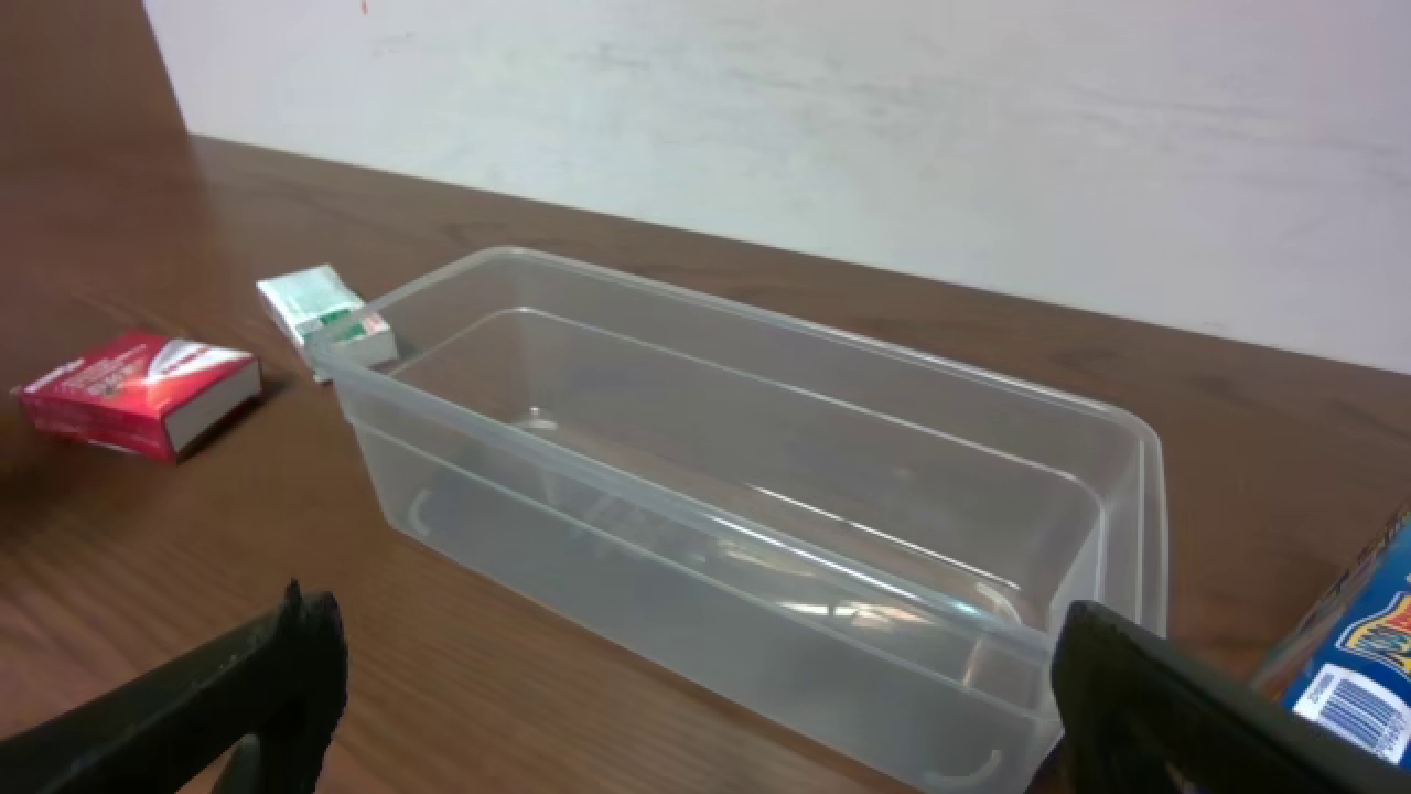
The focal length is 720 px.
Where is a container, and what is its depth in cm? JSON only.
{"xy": [816, 508], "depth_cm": 36.1}
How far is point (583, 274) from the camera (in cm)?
35.4
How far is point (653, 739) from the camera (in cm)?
25.9
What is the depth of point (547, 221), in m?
0.684
